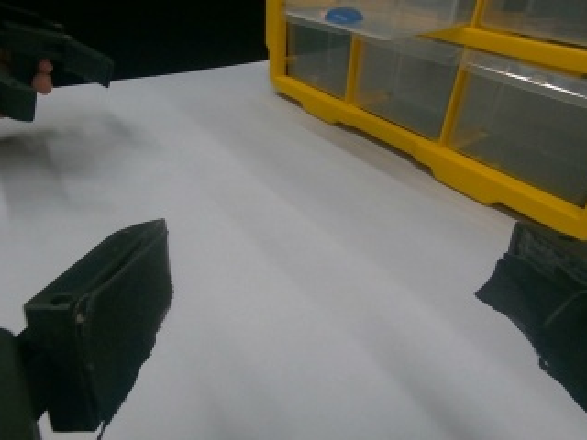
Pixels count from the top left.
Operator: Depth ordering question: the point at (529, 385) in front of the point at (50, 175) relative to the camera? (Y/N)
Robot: Y
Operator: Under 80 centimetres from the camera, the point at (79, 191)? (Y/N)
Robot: Y
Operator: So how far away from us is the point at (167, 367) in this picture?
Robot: ~18.7 centimetres
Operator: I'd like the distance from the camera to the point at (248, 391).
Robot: ~17.9 centimetres
